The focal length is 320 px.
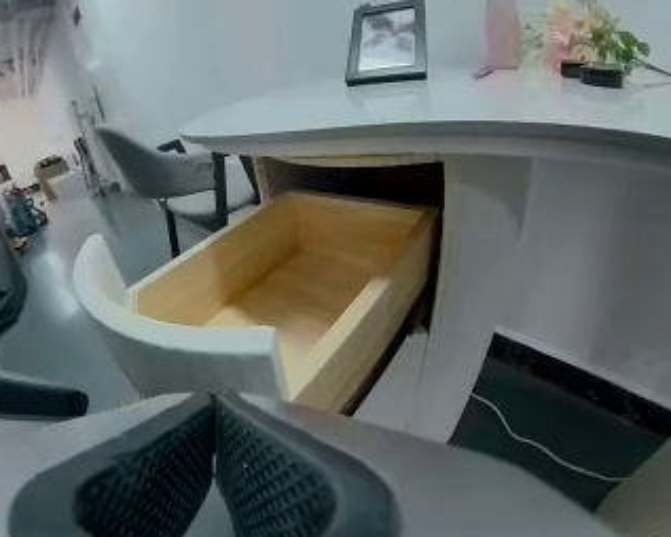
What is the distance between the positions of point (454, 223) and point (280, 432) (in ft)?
1.017

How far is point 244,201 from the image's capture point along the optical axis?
42.59 inches

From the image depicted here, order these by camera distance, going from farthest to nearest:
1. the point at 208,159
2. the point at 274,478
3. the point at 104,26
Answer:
the point at 104,26 → the point at 208,159 → the point at 274,478

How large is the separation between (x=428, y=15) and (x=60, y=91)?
15.593ft

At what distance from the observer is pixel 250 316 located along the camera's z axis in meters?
0.420

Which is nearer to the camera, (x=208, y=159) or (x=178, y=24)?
(x=208, y=159)

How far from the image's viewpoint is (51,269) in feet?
5.371

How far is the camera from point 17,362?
95.8 centimetres

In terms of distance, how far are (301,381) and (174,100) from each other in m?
1.788

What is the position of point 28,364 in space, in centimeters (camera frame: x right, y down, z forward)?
(-129.1, 49.3, 96.7)

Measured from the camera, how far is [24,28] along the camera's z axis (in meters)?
1.946

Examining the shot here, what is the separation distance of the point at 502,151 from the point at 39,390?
1.148 ft

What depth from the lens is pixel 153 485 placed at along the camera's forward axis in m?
0.072

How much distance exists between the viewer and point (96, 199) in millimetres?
2904

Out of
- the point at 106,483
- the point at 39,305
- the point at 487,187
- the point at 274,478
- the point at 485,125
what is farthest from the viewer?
the point at 39,305

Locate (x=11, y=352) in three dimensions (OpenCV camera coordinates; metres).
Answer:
(-1.474, 0.474, 0.999)

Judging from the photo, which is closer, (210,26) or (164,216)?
(210,26)

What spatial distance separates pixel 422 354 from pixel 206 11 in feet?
4.552

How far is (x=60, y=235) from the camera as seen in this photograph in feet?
6.969

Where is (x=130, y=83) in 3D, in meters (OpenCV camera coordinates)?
(-1.355, -1.318, 1.687)

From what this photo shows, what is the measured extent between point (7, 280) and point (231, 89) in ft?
5.346

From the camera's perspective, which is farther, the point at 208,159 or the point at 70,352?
the point at 70,352

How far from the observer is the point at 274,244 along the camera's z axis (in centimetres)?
47.9
